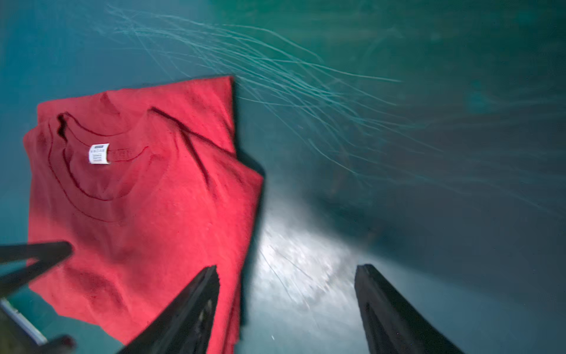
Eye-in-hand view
Q: Tell me: the spot at <399, 67> or the spot at <169, 23>, which is nearer the camera? Answer in a sentence.
A: Measured from the camera, the closer of the spot at <399, 67> and the spot at <169, 23> is the spot at <399, 67>.
Q: Determine the distance from the spot at <399, 67> to the spot at <150, 110>. Answer in a sentence.
A: Taking depth into account, the spot at <399, 67> and the spot at <150, 110> are 20.0cm apart.
Q: As seen in the photo, which lies farther from the camera: the spot at <372, 180> or the spot at <210, 32>? Answer in a sentence.
A: Between the spot at <372, 180> and the spot at <210, 32>, the greater distance from the camera belongs to the spot at <210, 32>.
Q: If I drew a straight line from the spot at <372, 180> to the spot at <272, 282>, how long would it be? Answer in a sentence.
A: As the crow flies, the spot at <372, 180> to the spot at <272, 282> is 10.4cm.
Q: Looking at this photo, what's the depth of the spot at <150, 110>? Answer in a sentence.
A: Relative to the camera, the spot at <150, 110> sits at a depth of 17.7cm.
Q: Depth to the spot at <164, 196>, please. Answer in a sentence.
A: From where the picture was taken, the spot at <164, 196> is about 17.4cm away.
Q: distance camera the spot at <272, 282>
Answer in a sentence.
A: Judging by eye, the spot at <272, 282> is 15.4cm from the camera.
